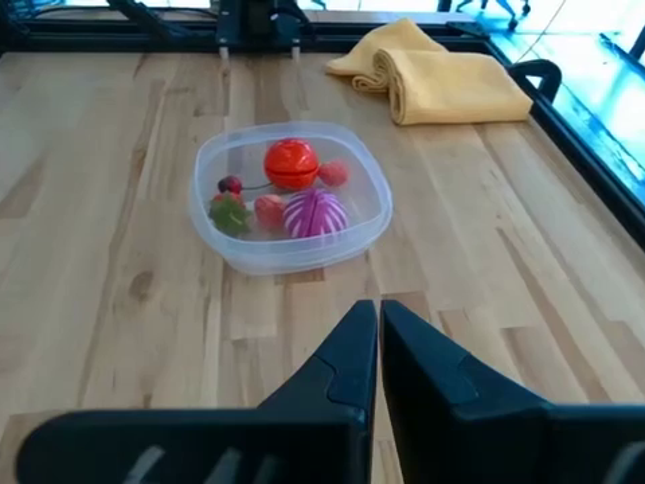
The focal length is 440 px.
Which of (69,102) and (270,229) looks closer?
(270,229)

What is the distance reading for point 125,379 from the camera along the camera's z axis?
1.007 feet

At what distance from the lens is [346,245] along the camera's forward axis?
0.378 m

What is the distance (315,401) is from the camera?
0.197 ft

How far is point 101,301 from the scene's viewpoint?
35.1 centimetres

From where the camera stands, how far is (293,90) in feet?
1.976

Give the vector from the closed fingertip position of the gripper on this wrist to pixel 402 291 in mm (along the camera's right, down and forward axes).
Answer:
(53, 23, 262)

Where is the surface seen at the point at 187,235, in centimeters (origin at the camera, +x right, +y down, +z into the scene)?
(-12.3, -0.5, 40.3)

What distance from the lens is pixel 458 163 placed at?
0.502 m

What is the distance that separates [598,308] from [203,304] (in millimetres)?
333

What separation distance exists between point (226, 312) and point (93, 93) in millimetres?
397

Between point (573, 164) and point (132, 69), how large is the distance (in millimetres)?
595

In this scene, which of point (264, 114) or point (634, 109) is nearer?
point (264, 114)

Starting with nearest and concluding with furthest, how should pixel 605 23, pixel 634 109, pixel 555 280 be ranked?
pixel 555 280, pixel 634 109, pixel 605 23

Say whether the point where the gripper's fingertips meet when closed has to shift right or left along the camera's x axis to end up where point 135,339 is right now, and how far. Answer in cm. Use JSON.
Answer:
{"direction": "left", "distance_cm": 15.4}

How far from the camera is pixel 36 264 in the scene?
37.4cm

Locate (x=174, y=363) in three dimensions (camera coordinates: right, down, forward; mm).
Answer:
(-106, 87, 317)

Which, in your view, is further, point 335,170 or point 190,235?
point 335,170

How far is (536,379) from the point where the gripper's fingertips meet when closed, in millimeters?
268

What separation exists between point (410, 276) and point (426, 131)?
0.244 metres

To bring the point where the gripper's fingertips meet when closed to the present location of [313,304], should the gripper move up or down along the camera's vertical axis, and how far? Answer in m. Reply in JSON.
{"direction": "down", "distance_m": 0.032}

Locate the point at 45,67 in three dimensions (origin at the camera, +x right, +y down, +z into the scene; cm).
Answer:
(-37.9, -23.8, 60.8)

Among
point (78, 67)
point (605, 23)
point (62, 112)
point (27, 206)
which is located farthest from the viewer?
point (605, 23)

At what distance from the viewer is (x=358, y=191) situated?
1.494 ft

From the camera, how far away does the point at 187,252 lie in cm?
39.0

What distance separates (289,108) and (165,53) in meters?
0.240

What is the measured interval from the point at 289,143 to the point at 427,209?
0.506 feet
